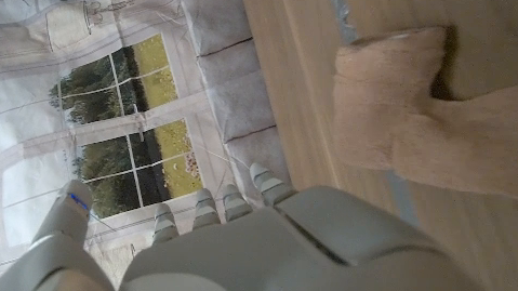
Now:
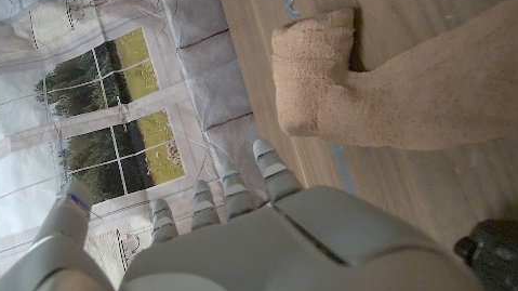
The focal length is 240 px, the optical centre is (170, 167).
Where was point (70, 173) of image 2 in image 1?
[84, 183]
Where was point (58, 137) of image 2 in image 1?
[73, 145]
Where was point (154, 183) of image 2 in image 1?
[171, 196]
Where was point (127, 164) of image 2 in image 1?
[142, 176]
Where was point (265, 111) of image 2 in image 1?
[293, 126]
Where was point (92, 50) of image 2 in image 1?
[109, 55]
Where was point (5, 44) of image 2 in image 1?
[20, 47]
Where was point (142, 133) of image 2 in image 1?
[159, 143]
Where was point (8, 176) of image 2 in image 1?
[19, 184]
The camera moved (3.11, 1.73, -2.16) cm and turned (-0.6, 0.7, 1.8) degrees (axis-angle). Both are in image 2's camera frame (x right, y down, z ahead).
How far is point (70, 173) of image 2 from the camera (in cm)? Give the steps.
In image 1: (84, 183)
Lens distortion: small
Without the rotation = (84, 183) rotated by (0.6, -0.7, -1.8) degrees = (81, 183)
Disparity in x = 81 - 70 = 11 px
Pixels from centre = 81 - 170 = -89 px
Depth = (focal length * move right - pixels from centre * move ahead) / disparity = (240 * 3.11 - (-89) * (-2.16)) / 11 = (746.4 - 192.24) / 11 = 554.16 / 11 = 50.4 cm
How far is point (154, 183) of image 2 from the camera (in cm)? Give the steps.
In image 1: (171, 196)
Lens distortion: small
Without the rotation = (171, 196) rotated by (0.6, -0.7, -1.8) degrees = (169, 193)
Disparity in x = 169 - 154 = 15 px
Pixels from centre = 169 - 170 = -1 px
Depth = (focal length * move right - pixels from centre * move ahead) / disparity = (240 * 3.11 - (-1) * (-2.16)) / 15 = (746.4 - 2.16) / 15 = 744.24 / 15 = 49.6 cm
